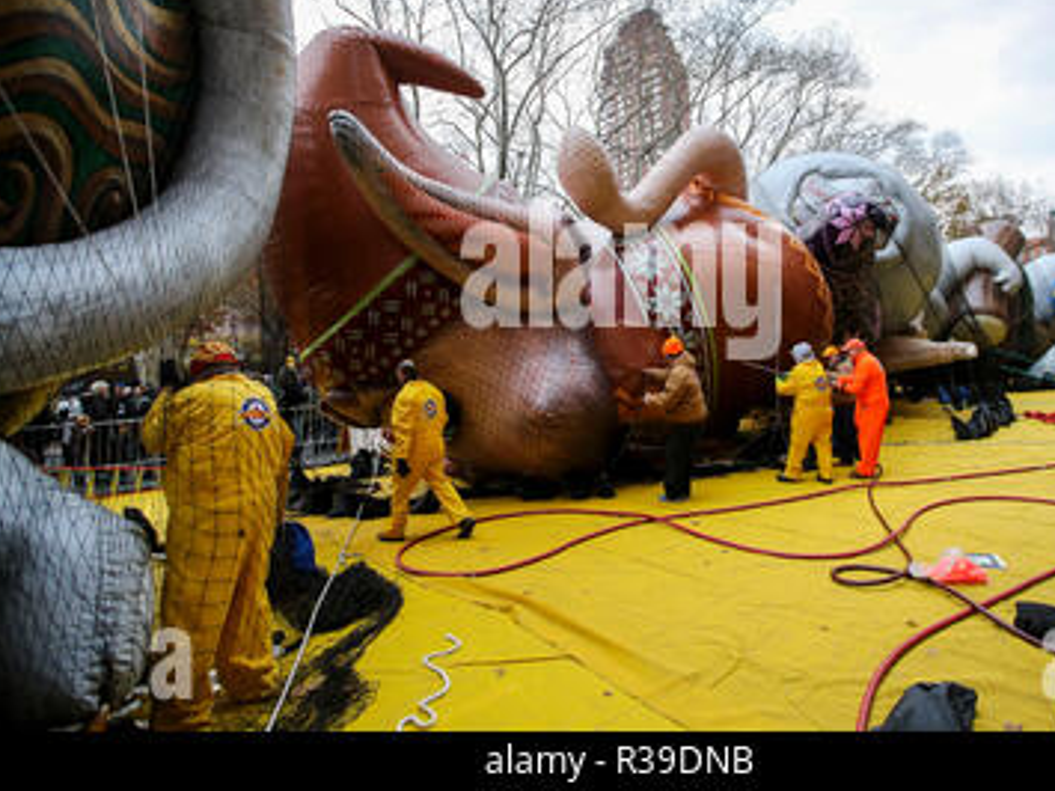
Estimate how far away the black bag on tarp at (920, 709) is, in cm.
212.7
